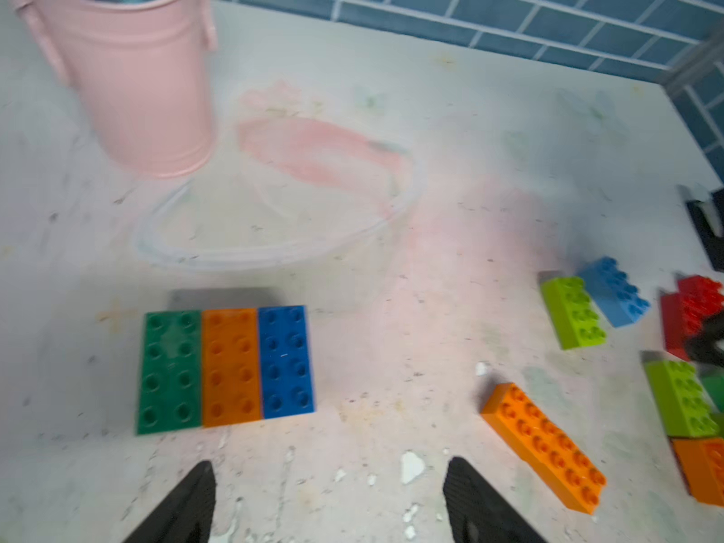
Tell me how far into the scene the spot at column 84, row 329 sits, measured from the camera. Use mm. 180
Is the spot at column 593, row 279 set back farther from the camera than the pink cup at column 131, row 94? yep
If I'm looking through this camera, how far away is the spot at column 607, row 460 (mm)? 280
